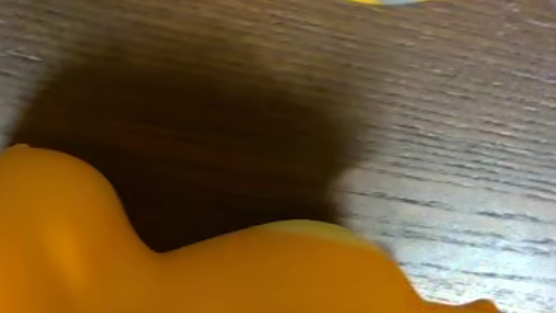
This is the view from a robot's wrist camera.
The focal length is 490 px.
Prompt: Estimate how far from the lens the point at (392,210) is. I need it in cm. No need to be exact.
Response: From the lens, the point at (392,210) is about 15 centimeters away.

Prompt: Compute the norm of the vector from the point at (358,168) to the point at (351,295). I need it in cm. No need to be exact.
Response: The real-world distance between the point at (358,168) and the point at (351,295) is approximately 4 centimeters.

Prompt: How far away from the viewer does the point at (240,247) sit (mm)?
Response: The point at (240,247) lies at roughly 112 millimeters from the camera.

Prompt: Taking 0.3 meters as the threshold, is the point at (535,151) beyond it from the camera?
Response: no

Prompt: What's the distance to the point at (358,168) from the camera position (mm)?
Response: From the viewpoint of this photo, the point at (358,168) is 142 millimeters away.

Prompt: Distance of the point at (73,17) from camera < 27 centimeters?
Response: yes

